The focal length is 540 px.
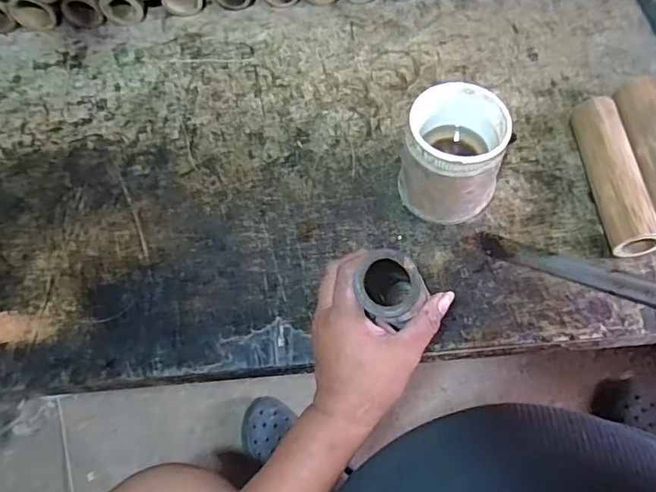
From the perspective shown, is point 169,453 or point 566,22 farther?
point 169,453

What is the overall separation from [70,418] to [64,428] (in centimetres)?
2.2

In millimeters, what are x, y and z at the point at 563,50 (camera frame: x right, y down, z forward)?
(312, -259, 700)

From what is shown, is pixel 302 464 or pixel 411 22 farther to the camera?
pixel 411 22

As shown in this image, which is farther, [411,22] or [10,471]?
[10,471]

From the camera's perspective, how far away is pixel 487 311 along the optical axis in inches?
21.35

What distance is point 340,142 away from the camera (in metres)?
0.658

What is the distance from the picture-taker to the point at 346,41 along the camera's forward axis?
0.734 meters

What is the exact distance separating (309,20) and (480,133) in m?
0.339

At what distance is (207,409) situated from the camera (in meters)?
1.057

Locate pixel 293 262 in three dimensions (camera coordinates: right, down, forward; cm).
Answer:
(-3.8, 1.8, 59.7)

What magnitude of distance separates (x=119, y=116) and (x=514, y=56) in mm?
520

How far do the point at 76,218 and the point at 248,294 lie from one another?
23.4 cm

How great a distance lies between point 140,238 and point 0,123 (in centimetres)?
27.2

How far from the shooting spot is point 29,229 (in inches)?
25.65

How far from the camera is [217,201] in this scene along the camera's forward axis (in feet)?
2.099

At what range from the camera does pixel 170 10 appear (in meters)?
0.772

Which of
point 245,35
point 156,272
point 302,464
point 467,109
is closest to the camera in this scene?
point 302,464

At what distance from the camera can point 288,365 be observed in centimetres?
55.0

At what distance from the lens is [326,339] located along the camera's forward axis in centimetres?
41.6

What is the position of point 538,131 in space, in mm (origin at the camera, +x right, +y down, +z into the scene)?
(253, -138, 638)

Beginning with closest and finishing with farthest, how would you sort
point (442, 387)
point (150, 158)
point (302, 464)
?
point (302, 464) < point (150, 158) < point (442, 387)

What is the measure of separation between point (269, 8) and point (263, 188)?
29.8 centimetres
